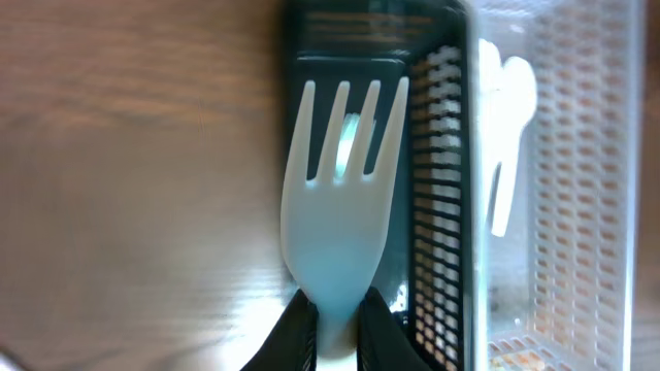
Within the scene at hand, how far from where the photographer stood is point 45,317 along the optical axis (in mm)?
257

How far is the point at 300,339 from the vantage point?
0.064m

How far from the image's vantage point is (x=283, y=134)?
282 millimetres

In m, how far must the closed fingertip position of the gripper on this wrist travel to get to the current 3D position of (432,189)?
0.190

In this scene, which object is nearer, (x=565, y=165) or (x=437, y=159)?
(x=437, y=159)

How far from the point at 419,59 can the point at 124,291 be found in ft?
0.992

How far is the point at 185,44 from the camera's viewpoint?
262 millimetres

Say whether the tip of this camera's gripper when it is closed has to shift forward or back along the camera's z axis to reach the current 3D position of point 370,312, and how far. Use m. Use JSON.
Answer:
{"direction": "back", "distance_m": 0.022}

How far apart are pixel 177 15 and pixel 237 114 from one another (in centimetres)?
8.8

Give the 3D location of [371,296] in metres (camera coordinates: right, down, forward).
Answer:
(0.010, 0.027, 0.083)

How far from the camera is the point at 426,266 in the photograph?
27.9cm

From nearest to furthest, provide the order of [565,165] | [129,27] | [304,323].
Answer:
1. [304,323]
2. [129,27]
3. [565,165]

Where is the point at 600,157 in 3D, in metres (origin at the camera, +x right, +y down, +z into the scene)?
(0.211, -0.023, 0.261)

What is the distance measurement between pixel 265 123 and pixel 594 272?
299mm

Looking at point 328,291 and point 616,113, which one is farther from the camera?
point 616,113

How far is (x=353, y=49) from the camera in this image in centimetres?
27.8

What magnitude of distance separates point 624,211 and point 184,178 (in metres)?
0.340

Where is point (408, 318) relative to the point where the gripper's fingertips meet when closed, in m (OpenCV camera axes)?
(0.072, 0.091, 0.218)

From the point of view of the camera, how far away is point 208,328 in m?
0.282

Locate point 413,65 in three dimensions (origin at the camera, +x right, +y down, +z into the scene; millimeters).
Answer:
(67, -102, 281)

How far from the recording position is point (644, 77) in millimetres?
349

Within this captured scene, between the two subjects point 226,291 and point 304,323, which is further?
point 226,291

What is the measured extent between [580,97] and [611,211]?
95 mm

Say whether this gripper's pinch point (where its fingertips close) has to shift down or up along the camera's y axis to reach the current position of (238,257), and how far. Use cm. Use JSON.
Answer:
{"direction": "down", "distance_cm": 2.6}

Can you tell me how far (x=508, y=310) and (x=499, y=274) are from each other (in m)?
0.040

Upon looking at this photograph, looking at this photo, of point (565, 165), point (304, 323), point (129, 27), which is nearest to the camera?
point (304, 323)

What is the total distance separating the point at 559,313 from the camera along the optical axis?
30.9 cm
